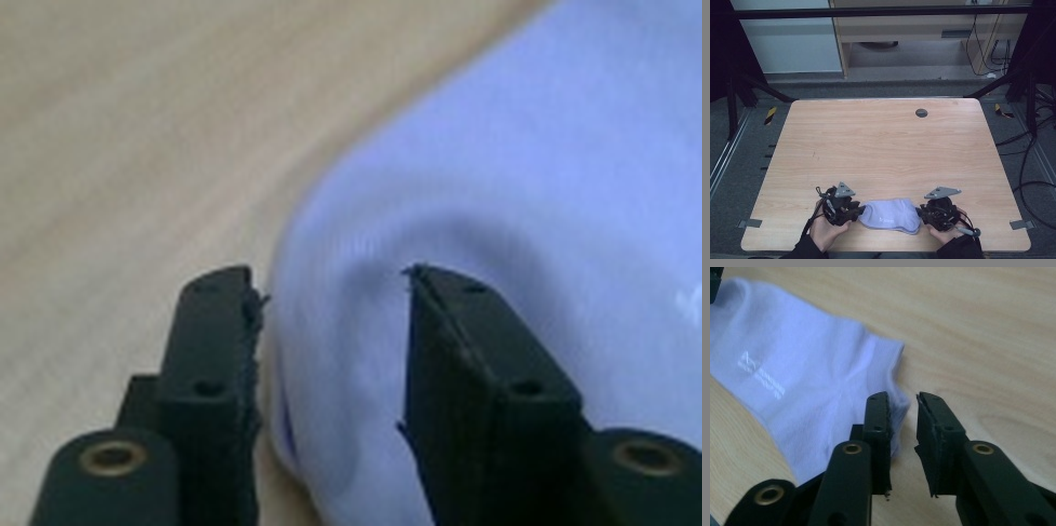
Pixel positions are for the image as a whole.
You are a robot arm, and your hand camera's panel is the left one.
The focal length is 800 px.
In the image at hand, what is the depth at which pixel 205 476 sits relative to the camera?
72mm

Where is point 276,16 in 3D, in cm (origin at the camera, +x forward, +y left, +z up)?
(15.7, 1.5, 4.9)

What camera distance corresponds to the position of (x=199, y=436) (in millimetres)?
71

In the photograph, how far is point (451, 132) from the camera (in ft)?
0.475

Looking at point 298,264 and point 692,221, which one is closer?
point 298,264

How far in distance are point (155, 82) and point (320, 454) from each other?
0.080 meters

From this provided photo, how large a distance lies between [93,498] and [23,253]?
76 mm

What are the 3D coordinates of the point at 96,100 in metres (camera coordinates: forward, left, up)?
(0.140, 0.046, 0.030)

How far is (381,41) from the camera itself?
0.529ft

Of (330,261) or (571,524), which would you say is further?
(330,261)

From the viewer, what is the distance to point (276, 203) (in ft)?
0.464

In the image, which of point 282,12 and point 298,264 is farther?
point 282,12

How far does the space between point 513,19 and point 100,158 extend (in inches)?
3.58

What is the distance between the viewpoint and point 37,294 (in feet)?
0.408

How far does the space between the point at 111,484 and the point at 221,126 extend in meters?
0.093

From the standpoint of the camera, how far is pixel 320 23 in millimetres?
159

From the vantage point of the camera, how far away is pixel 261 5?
15.8 centimetres

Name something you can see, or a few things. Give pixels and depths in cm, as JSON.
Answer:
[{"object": "sock", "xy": [641, 195], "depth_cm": 14.7}]
